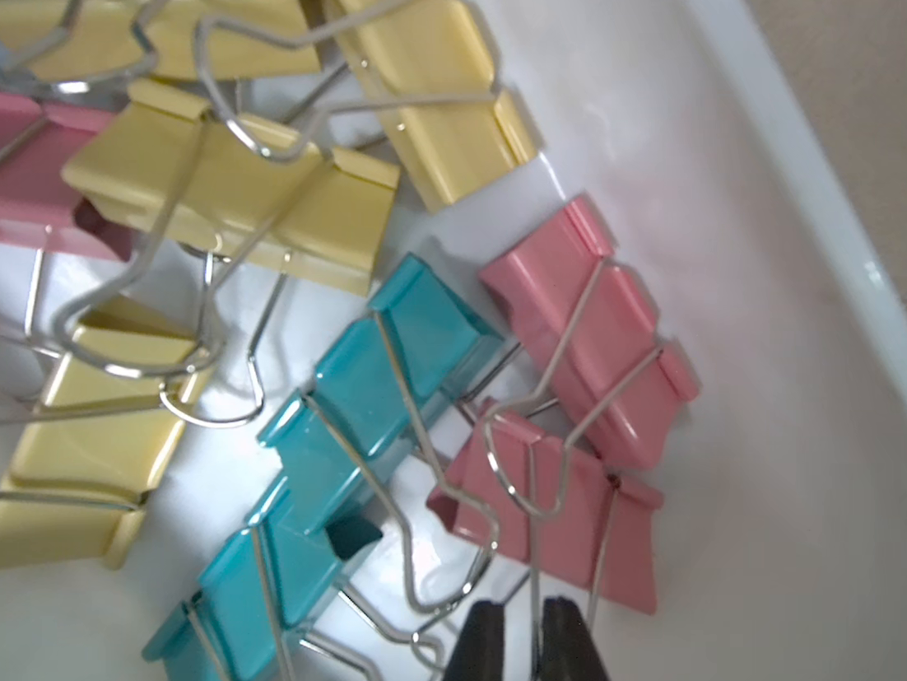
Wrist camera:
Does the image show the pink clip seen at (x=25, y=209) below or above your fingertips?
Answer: Above.
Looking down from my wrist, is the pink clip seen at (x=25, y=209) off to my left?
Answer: Yes.
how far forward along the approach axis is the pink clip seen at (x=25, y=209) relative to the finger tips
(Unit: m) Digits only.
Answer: 0.036
